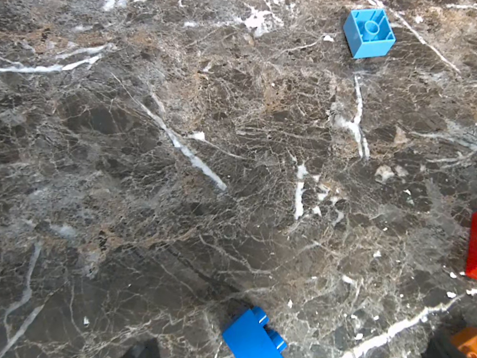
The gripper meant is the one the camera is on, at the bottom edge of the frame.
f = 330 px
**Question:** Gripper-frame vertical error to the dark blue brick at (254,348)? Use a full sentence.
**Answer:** The gripper's vertical error to the dark blue brick at (254,348), expressed in its own frame, is 70 mm down.

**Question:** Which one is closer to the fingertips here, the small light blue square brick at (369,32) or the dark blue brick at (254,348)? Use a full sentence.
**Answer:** In the comparison of the small light blue square brick at (369,32) and the dark blue brick at (254,348), the gripper's nearest is the dark blue brick.

